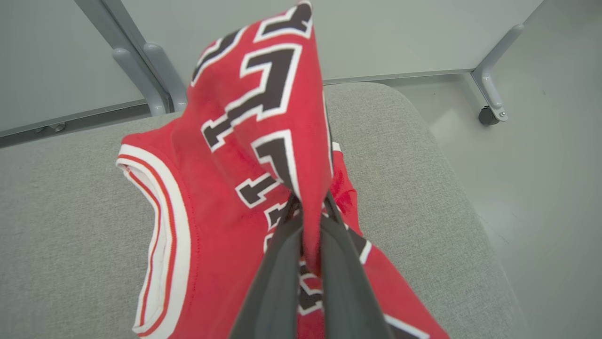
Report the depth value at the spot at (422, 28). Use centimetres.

63.9

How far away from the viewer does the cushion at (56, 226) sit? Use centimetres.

22.6

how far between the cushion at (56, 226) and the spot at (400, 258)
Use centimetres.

35.5

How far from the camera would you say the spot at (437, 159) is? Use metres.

0.291

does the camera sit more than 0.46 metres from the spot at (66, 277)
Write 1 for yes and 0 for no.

0

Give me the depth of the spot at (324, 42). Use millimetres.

596

